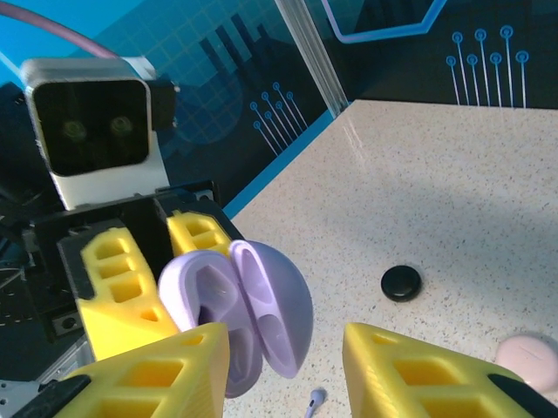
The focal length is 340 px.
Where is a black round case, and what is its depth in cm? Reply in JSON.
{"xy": [401, 283], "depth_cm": 41.6}
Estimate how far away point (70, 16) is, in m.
0.554
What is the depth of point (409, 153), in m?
0.598
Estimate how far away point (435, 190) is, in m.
0.513
